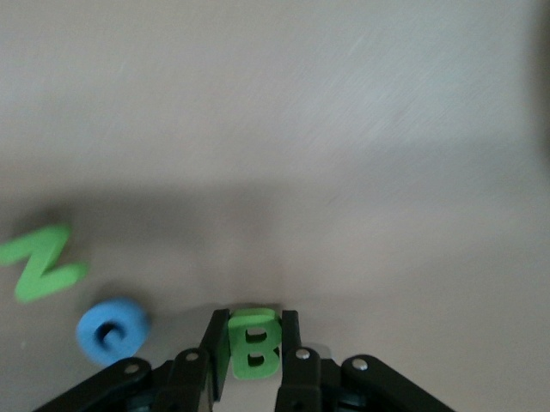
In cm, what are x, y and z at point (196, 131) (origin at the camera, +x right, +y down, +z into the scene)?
(-3.8, -3.5, 15.6)

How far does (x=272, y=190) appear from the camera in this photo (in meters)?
0.160

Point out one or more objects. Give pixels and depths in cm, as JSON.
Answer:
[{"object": "blue letter", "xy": [113, 326], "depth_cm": 16.5}]

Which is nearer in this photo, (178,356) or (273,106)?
(178,356)

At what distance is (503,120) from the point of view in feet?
0.516

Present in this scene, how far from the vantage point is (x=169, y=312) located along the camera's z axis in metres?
0.169

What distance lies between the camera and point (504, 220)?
16.4cm

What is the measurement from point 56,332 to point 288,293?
0.398 ft

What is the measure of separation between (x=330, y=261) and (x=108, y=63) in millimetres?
140

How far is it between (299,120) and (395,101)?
0.046m

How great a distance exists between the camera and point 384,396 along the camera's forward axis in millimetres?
93

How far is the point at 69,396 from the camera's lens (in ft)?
0.312

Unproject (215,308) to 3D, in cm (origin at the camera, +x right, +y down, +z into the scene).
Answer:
(-3.1, 5.1, 16.9)

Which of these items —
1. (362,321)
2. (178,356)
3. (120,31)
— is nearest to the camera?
(178,356)

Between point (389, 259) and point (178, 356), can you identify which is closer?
point (178, 356)

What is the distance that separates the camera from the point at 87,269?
0.537 ft

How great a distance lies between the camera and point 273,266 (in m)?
0.166

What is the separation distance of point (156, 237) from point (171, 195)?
2.2 centimetres
